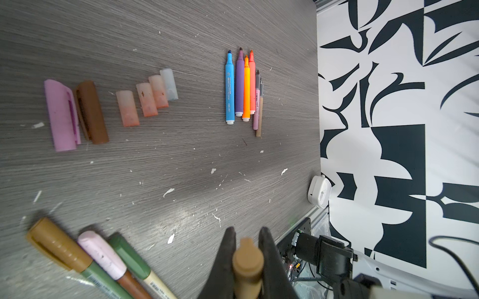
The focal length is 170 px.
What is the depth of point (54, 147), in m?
0.152
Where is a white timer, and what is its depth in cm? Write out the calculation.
Location: (320, 191)
Opposite edges: (316, 205), (323, 175)
Apparent size = √((323 - 316)² + (205 - 175)²) = 31 px
Physical size ≈ 9.5 cm
Distance from the camera = focal length × physical size / apparent size = 170 × 9.5 / 31 = 52.1 cm
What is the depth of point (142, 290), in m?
0.197
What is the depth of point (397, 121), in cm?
55.4
